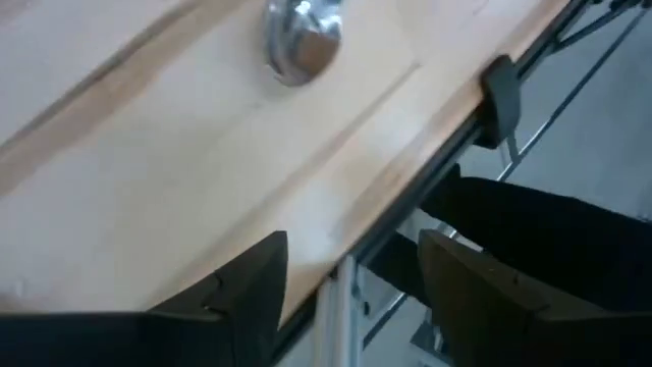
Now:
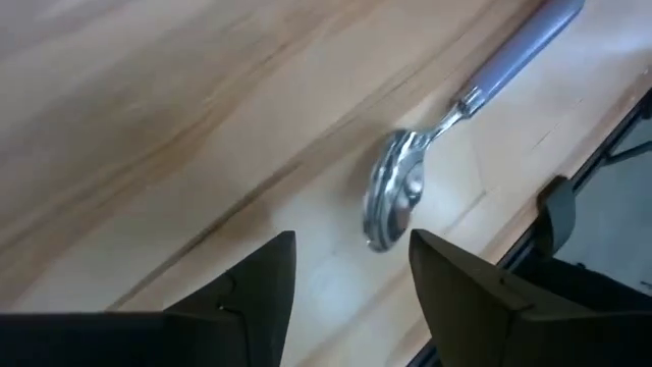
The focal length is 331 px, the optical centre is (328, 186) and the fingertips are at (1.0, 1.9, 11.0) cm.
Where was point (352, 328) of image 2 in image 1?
[292, 190]
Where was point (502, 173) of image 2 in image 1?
[437, 45]
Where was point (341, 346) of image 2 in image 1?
[282, 208]
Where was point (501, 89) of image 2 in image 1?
out of view
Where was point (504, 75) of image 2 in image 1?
out of view
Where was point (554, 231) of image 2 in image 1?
[499, 117]
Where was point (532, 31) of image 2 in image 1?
out of view
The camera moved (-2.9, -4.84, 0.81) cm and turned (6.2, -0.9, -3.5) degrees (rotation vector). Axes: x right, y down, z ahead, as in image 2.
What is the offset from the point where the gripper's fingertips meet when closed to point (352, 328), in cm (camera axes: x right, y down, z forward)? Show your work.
Match in image 1: (292, 190)
Lens distortion: small
With the camera's turn undone = (292, 190) rotated by (-6.2, 0.9, 3.5) degrees = (296, 224)
Parallax in y = 224 - 328 = -104 px
Pixels from centre = 224 - 186 = 38 px
Depth = (focal length · move down - pixels from centre · move ahead) / parallax = (331 · (-4.84) - 38 · 0.81) / (-104) = (-1602.04 - 30.78) / (-104) = -1632.82 / (-104) = 15.7 cm
Right of the camera = (x - centre x) · depth / focal length = (352 - 328) · 15.7 / 331 = 1.1 cm
Down from the camera = (y - centre y) · depth / focal length = (328 - 186) · 15.7 / 331 = 6.7 cm
From the fingertips = (right, down, depth) - fingertips = (1.1, 6.7, 15.7) - (1.0, 1.9, 11.0) = (0.1, 4.8, 4.7) cm
Between the fingers? no
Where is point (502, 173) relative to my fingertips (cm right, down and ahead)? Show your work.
Match in image 1: (437, 45)
Lens distortion: small
With the camera's turn undone = (437, 45) rotated by (-6.2, 0.9, 3.5) degrees = (446, 92)
Parallax in y = 92 - 173 = -81 px
Pixels from centre = 92 - 186 = -94 px
Depth = (focal length · move down - pixels from centre · move ahead) / parallax = (331 · (-4.84) - (-94) · 0.81) / (-81) = (-1602.04 - (-76.14)) / (-81) = -1525.9 / (-81) = 18.8 cm
Right of the camera = (x - centre x) · depth / focal length = (502 - 328) · 18.8 / 331 = 9.9 cm
Down from the camera = (y - centre y) · depth / focal length = (173 - 186) · 18.8 / 331 = -0.7 cm
From the fingertips = (right, down, depth) - fingertips = (9.9, -0.7, 18.8) - (1.0, 1.9, 11.0) = (8.9, -2.6, 7.8) cm
Between the fingers? no
